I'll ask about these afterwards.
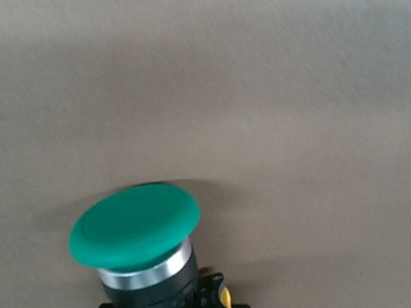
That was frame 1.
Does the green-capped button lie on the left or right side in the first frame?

left

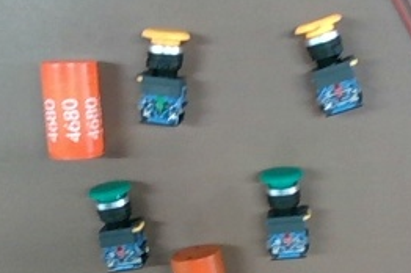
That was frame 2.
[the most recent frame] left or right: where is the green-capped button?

right

